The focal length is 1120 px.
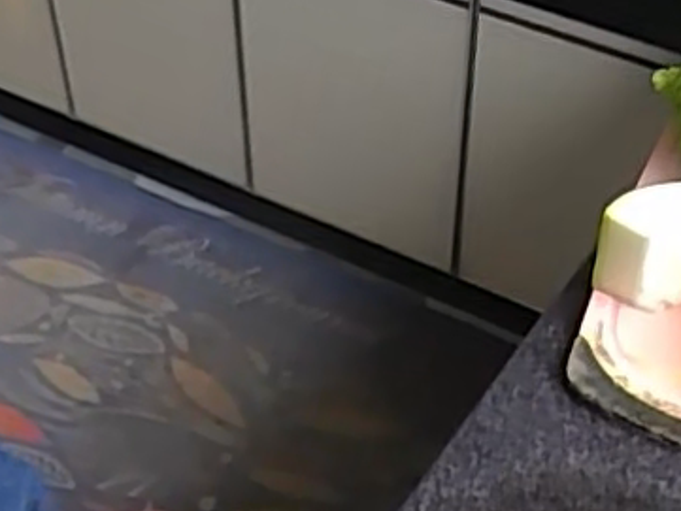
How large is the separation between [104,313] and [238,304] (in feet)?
0.69

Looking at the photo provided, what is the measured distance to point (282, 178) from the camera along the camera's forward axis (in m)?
1.81

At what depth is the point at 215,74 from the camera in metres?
1.78

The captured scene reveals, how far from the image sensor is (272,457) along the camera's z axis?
1632 millimetres

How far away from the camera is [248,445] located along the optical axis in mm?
1651

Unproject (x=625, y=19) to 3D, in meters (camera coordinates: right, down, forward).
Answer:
(0.324, -0.269, 1.249)

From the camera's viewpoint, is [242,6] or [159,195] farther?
[159,195]

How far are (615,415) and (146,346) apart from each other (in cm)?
120.2

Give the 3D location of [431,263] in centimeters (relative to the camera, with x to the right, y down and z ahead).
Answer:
(14.3, 1.2, 175.3)

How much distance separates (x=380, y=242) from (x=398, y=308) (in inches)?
4.31

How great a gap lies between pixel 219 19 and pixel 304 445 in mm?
641

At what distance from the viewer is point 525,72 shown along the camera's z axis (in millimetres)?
1411

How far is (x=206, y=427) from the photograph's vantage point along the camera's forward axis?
5.499 feet

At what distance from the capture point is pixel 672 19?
1.20 meters

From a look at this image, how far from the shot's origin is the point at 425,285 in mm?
1782

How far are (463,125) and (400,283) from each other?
338 millimetres

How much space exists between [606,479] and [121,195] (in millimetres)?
1597

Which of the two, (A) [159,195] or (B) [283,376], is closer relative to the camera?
(B) [283,376]

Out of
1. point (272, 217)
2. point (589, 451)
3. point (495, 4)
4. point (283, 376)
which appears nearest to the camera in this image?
point (589, 451)

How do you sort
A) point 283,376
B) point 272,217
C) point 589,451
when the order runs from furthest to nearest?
point 272,217, point 283,376, point 589,451

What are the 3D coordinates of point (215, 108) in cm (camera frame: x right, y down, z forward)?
(-19.7, -23.6, 182.1)

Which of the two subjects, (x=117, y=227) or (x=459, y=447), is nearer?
(x=459, y=447)

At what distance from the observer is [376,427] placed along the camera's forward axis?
161.3 cm
